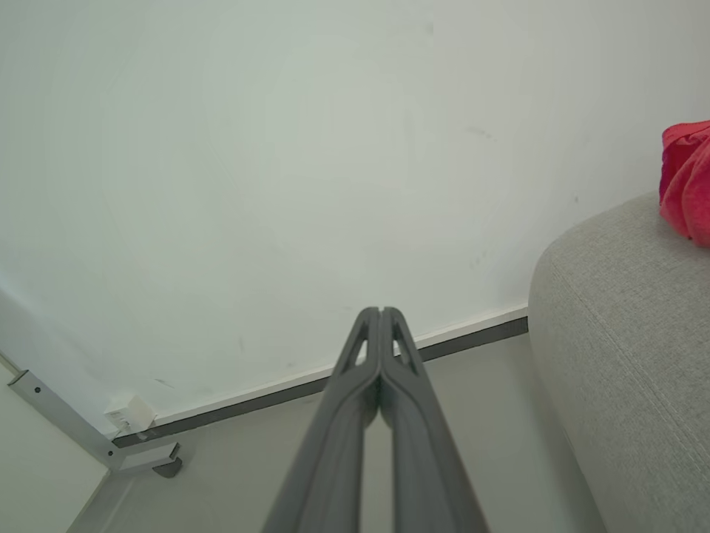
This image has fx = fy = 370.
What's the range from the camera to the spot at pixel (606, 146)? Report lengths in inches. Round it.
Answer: Depth: 23 inches.
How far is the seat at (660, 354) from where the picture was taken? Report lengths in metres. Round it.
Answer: That's 0.23 metres.
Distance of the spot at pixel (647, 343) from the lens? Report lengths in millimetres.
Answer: Roughly 245 millimetres.
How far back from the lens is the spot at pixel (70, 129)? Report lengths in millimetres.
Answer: Its depth is about 675 millimetres.
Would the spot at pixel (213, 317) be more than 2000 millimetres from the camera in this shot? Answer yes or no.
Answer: no
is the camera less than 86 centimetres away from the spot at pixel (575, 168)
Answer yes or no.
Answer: yes
